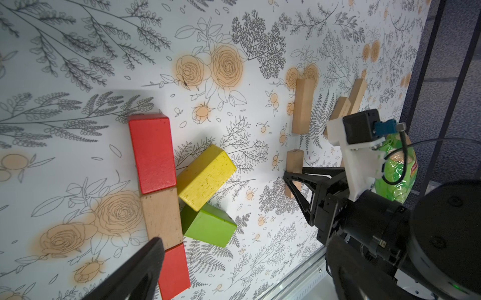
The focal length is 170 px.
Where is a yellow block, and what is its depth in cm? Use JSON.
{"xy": [201, 179], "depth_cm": 16.5}
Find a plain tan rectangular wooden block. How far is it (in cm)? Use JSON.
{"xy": [304, 84], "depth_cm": 23.8}
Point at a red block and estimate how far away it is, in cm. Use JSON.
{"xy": [151, 136], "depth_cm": 13.2}
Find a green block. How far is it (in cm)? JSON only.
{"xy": [208, 225], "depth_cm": 18.2}
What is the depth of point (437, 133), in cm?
53.5
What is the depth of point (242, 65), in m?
0.19
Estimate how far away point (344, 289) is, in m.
0.08
